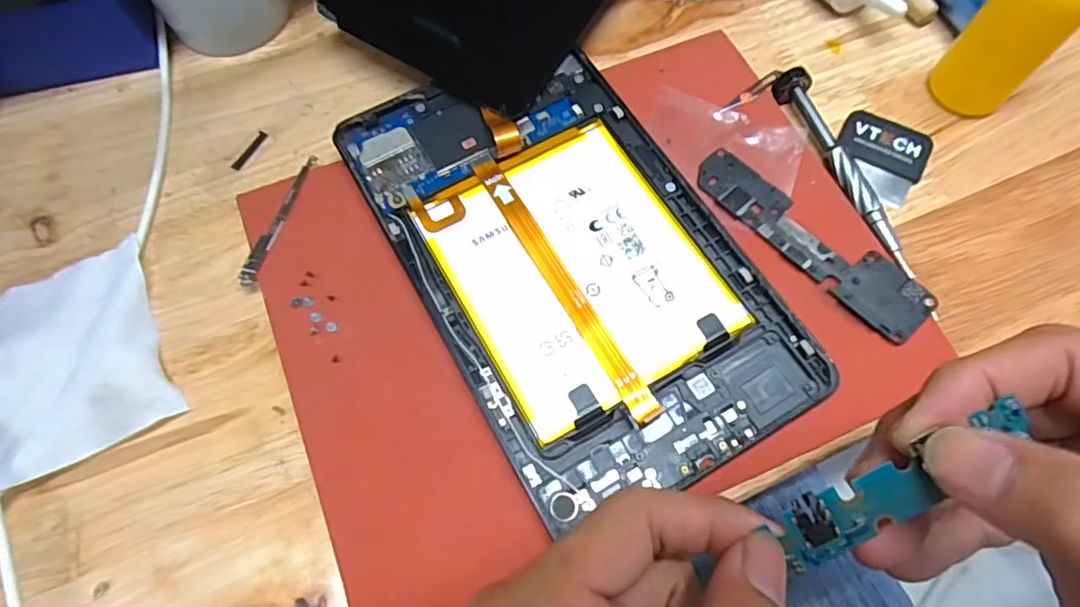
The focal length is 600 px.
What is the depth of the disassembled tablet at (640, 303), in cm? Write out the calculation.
Opposite edges: (434, 87), (657, 488)
Physical size across the line of sight ≈ 19.0 cm
Size in pixels = √((657 − 434)² + (488 − 87)²) = 459 px
Depth = focal length × physical size ÷ size in pixels = 600 × 19.0 ÷ 459 = 24.8 cm
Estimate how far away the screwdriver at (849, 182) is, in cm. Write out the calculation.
Opposite edges: (773, 81), (915, 276)
Physical size across the line of sight ≈ 10.7 cm
Size in pixels = √((915 − 773)² + (276 − 81)²) = 241 px
Depth = focal length × physical size ÷ size in pixels = 600 × 10.7 ÷ 241 = 26.6 cm
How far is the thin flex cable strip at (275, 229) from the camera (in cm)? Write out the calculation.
Opposite edges: (310, 156), (243, 287)
Physical size across the line of sight ≈ 6.4 cm
Size in pixels = √((310 − 243)² + (287 − 156)²) = 147 px
Depth = focal length × physical size ÷ size in pixels = 600 × 6.4 ÷ 147 = 26.1 cm
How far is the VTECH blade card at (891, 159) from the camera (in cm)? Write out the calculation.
Opposite edges: (837, 137), (922, 175)
Physical size across the line of sight ≈ 4.3 cm
Size in pixels = √((922 − 837)² + (175 − 137)²) = 93 px
Depth = focal length × physical size ÷ size in pixels = 600 × 4.3 ÷ 93 = 27.7 cm
